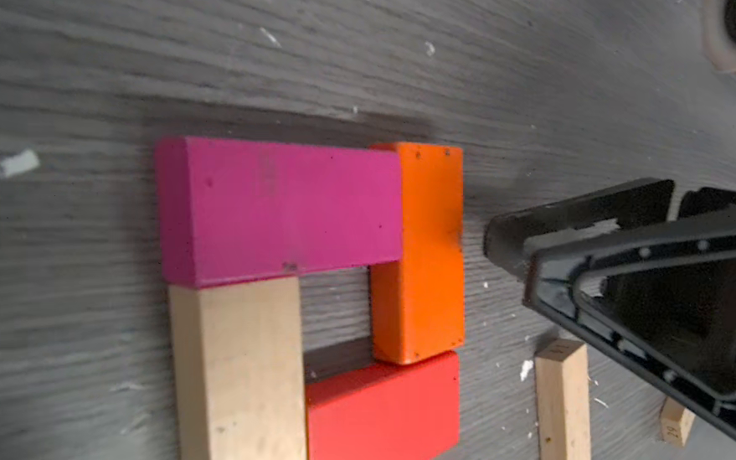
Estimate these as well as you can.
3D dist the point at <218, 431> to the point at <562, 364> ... 0.16 meters.
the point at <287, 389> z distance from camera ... 0.13 meters.
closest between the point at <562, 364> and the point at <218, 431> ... The point at <218, 431>.
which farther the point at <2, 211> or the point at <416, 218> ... The point at <416, 218>.
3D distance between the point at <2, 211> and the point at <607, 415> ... 0.30 meters.
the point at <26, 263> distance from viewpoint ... 0.11 meters.
